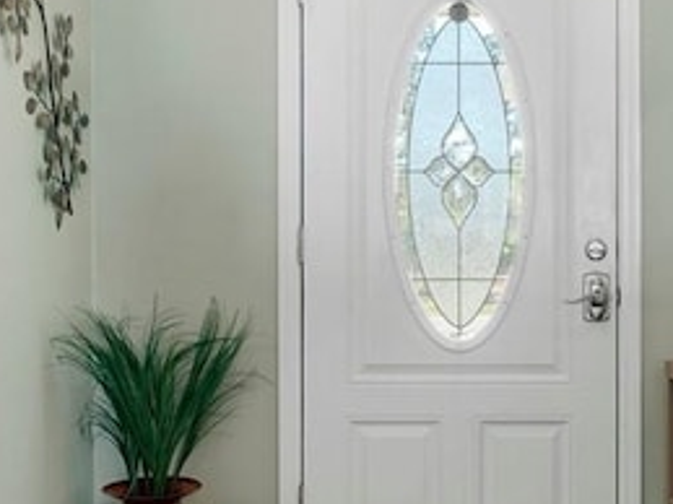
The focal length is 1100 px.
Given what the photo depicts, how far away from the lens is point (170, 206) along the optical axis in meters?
3.28

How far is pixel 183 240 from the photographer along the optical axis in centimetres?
327

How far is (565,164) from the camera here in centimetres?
317

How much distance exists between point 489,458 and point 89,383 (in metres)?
1.17

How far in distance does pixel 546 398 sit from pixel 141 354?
3.88 feet

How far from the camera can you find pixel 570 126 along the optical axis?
3.17 m

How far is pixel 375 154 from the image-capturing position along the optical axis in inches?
127

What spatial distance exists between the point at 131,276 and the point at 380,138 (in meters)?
0.83

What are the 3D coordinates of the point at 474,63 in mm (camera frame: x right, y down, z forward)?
(405, -553, 3213)

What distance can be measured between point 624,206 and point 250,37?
1197 millimetres

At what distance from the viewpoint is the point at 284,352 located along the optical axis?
3.24 meters

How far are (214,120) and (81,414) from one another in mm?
912

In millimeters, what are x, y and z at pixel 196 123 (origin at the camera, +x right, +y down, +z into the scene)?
(-405, -376, 3277)

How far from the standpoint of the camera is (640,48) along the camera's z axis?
10.3 feet

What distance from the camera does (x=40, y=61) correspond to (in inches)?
114

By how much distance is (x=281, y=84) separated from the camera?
3241mm

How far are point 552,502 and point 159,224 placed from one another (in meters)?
1.40

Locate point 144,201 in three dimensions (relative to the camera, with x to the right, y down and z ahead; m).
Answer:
(-0.55, -0.15, 3.29)
